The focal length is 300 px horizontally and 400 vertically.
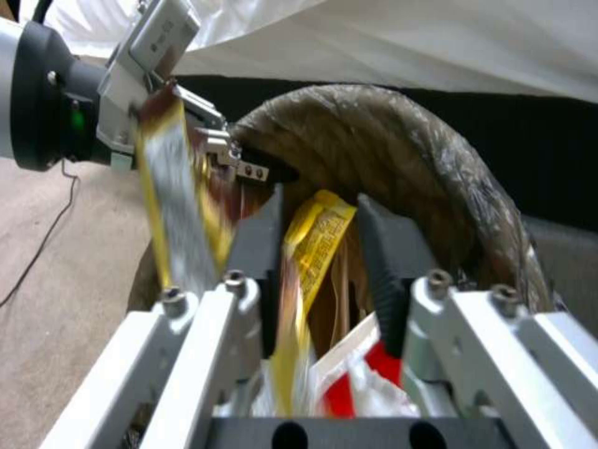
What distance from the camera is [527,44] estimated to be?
0.963 feet

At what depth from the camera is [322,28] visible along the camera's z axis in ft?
1.239

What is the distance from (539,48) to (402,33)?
0.132 metres

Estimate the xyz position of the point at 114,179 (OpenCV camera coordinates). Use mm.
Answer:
(-674, -121, 1088)

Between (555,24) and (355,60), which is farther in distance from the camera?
(355,60)

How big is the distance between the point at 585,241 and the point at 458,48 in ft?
0.745

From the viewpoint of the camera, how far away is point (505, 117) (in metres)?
0.352

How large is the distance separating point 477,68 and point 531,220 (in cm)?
16.6

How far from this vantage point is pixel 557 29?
0.909 feet

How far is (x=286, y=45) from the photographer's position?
406 millimetres

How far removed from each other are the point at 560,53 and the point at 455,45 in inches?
3.60

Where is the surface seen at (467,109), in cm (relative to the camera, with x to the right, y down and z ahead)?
(20.5, -10.5, 37.1)

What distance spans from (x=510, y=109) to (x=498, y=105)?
13 mm

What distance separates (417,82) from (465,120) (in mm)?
73

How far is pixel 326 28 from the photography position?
0.376m

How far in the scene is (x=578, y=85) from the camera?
28.7cm

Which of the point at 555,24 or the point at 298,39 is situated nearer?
the point at 555,24

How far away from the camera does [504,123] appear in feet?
1.170

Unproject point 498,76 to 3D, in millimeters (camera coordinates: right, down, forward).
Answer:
(210, -117, 319)

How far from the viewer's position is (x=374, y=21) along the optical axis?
1.151 feet
